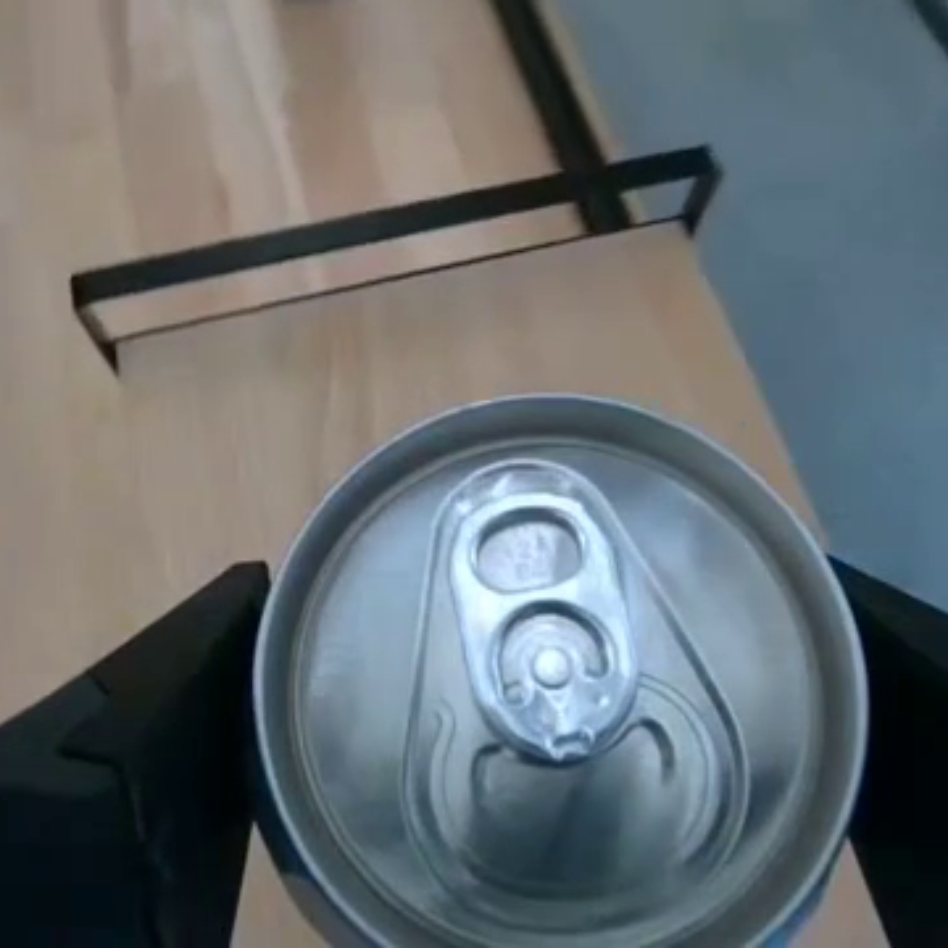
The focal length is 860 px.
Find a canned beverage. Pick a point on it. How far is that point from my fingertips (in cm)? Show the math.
Where the fingertips would meet: pixel (533, 622), depth ≈ 10.9 cm
Canned beverage: pixel (559, 688), depth ≈ 7.8 cm
Forward = object depth - fingertip depth = 7.8 - 10.9 = -3.1 cm
Right of the fingertips ≈ -0.1 cm
Down from the fingertips ≈ 0.1 cm
Straight-line distance = sqrt(forward^2 + right^2 + down^2) = sqrt((-3.1)^2 + (-0.1)^2 + 0.1^2) = 3.1 cm
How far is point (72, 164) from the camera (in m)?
0.487
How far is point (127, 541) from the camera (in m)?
0.402
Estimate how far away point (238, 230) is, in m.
0.472
